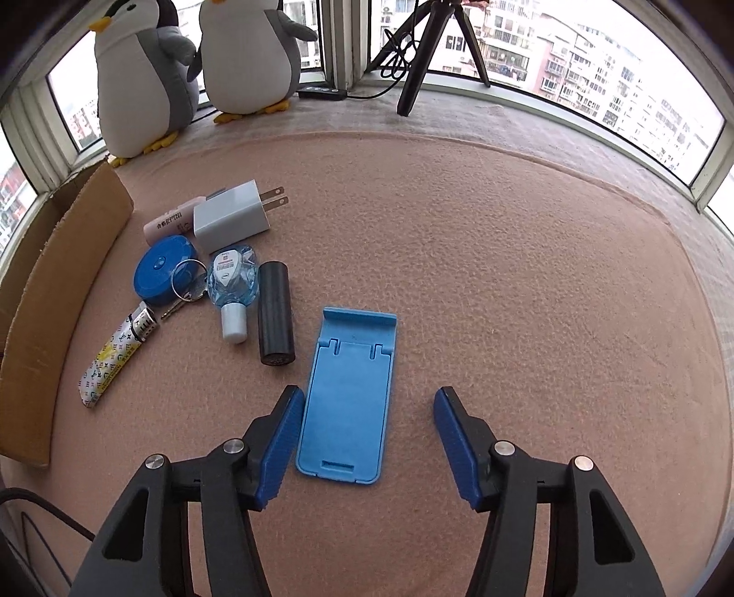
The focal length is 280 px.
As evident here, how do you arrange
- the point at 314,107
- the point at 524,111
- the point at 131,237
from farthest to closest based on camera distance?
1. the point at 524,111
2. the point at 314,107
3. the point at 131,237

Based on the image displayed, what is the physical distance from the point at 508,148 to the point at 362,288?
0.24 meters

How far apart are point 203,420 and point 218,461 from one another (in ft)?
0.21

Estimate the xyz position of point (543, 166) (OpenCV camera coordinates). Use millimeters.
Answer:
(180, -155, 219)

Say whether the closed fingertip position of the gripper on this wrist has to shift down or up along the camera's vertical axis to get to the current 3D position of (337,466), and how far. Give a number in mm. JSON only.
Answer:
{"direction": "down", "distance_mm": 26}

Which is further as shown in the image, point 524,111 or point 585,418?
point 524,111

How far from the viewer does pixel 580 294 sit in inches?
5.89

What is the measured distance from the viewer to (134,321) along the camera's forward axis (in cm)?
12.9

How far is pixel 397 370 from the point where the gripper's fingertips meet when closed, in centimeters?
1.8

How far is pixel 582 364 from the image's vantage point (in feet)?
0.42

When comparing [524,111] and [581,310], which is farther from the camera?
[524,111]

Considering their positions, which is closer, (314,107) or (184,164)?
(184,164)

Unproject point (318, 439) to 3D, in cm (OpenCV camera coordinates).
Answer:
(-2.1, 5.1, 11.2)

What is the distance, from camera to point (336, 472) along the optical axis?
0.11 metres

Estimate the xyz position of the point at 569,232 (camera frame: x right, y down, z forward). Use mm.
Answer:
(159, -68, 176)

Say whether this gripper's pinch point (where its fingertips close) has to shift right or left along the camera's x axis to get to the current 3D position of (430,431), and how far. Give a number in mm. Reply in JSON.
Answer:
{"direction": "right", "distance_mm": 27}

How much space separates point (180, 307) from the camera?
0.14 m

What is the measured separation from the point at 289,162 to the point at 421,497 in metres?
0.25

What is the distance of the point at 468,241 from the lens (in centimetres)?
16.6

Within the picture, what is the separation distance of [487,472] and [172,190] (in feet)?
1.00

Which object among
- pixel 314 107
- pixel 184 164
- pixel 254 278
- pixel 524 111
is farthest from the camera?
pixel 524 111

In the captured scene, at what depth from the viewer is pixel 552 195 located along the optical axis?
19.6 cm

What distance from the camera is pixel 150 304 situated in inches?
5.55

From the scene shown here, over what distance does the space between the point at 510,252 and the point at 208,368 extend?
7.47 inches

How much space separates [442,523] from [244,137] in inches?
14.16

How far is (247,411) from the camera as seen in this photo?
120 millimetres

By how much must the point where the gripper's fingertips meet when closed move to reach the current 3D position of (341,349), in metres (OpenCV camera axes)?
(-0.014, -0.022, 0.001)
